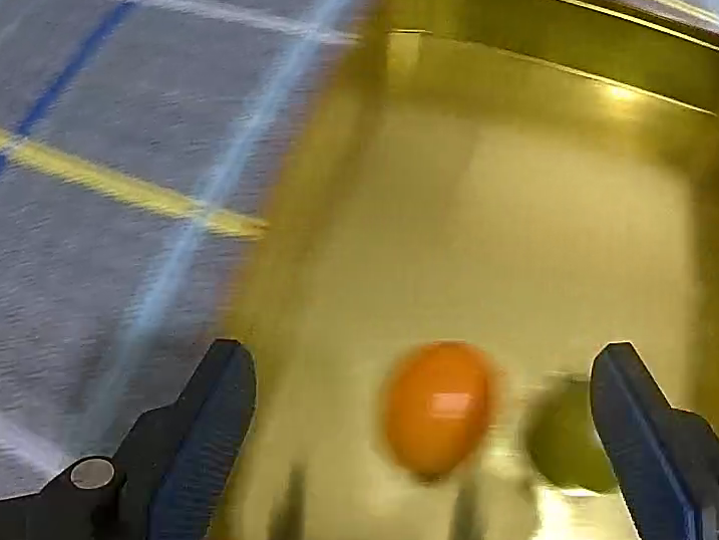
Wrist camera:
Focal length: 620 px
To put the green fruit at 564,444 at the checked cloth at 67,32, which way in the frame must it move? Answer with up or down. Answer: up
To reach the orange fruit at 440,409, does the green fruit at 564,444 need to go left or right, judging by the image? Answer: left
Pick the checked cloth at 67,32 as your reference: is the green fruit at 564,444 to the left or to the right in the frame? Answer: right
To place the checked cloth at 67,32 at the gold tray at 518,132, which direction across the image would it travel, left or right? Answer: right
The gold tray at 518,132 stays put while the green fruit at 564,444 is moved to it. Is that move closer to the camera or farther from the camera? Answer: farther
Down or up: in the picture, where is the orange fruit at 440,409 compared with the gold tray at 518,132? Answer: down
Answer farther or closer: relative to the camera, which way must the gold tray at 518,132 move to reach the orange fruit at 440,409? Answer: closer
